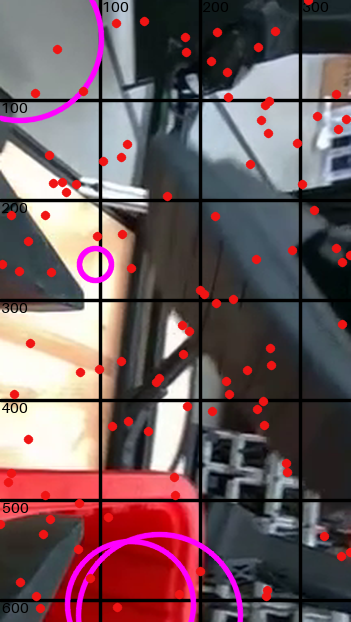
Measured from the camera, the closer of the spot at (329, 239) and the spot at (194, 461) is the spot at (329, 239).
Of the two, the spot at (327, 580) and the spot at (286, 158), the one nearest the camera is the spot at (327, 580).
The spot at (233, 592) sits 6 feet from the camera.
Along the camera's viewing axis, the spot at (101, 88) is 7 feet out.
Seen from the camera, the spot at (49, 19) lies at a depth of 6 feet.
